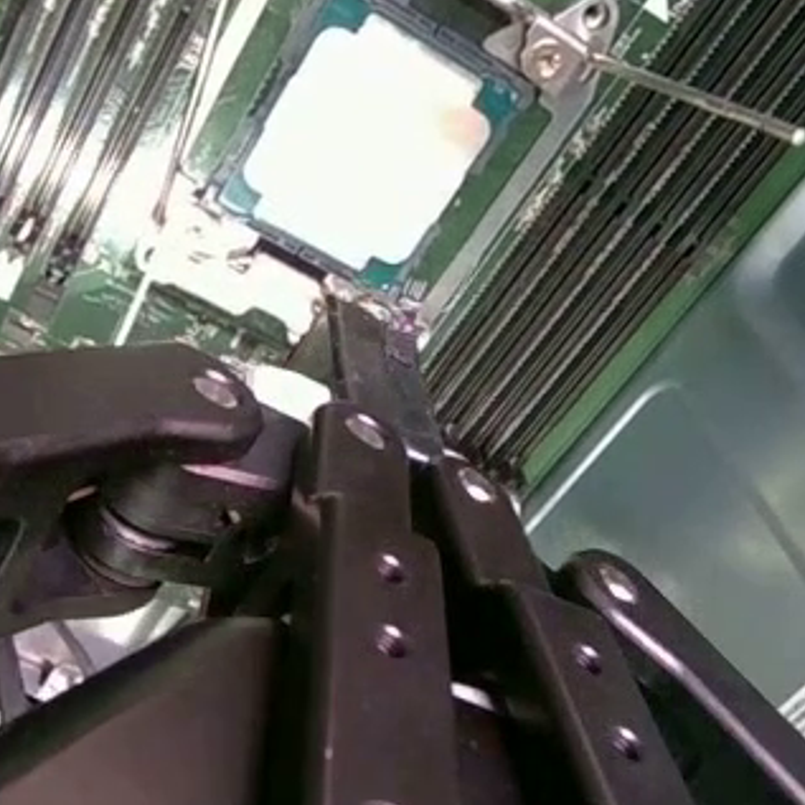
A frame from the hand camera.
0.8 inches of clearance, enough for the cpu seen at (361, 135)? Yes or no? No.
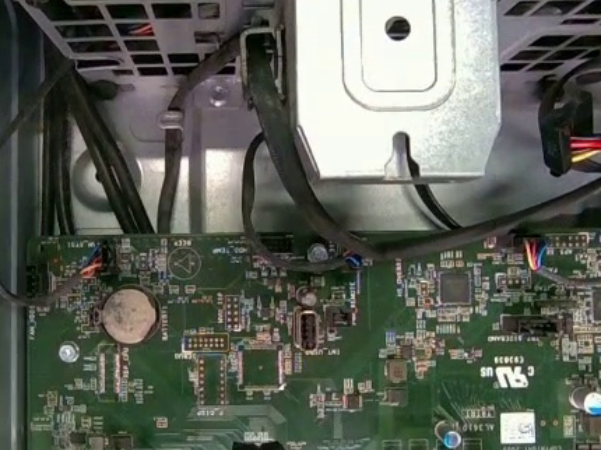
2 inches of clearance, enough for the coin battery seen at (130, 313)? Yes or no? Yes.
